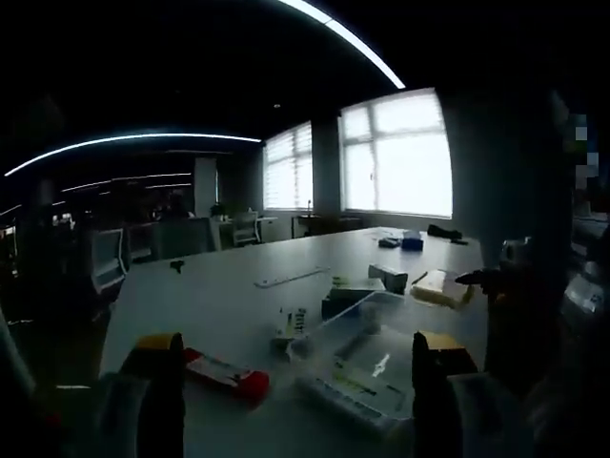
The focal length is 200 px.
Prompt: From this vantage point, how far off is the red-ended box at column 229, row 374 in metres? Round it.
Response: 0.2 m

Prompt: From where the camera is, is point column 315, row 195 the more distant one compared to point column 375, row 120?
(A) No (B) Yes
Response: B

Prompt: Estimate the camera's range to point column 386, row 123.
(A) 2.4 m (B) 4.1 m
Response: A

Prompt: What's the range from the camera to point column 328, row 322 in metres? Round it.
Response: 0.3 m

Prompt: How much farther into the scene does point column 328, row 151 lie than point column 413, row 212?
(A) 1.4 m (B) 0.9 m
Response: B

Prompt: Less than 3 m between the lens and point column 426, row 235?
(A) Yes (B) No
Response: A

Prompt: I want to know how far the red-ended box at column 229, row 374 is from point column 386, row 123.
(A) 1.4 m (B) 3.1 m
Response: B

